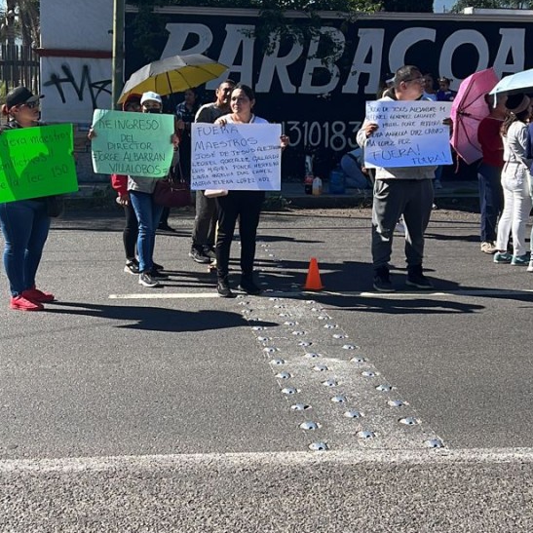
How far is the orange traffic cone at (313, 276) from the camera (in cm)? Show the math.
Edge pixels: (313, 257), (313, 291)
Actual size ≈ 30.0 cm
Apparent size = 291 - 257 = 34 px
Focal length ≈ 900 px
Distance from the camera = focal length * actual size / apparent size = 900 * 30.0 / 34 = 794.1 cm
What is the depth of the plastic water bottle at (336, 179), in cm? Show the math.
Edge pixels: (336, 169), (337, 194)
Actual size ≈ 38.4 cm
Apparent size = sqrt((337 - 336)^2 + (194 - 169)^2) = 25 px
Distance from the camera = focal length * actual size / apparent size = 900 * 38.4 / 25 = 1382.4 cm
